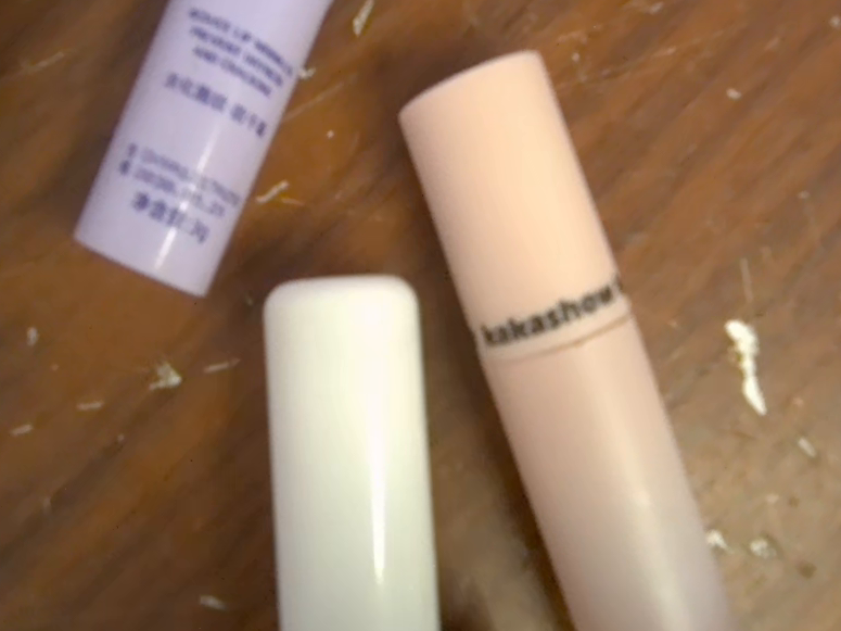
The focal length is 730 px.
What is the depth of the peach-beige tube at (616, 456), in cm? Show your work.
True size ≈ 1.8 cm
Edge pixels: (526, 488), (673, 437)
Size in the image = √((673 - 526)² + (488 - 437)²) = 156 px
Distance from the camera = focal length · true size / size in the image = 730 · 1.8 / 156 = 8.4 cm
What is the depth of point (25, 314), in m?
0.097
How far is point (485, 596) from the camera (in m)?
0.100
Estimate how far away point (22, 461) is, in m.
0.097
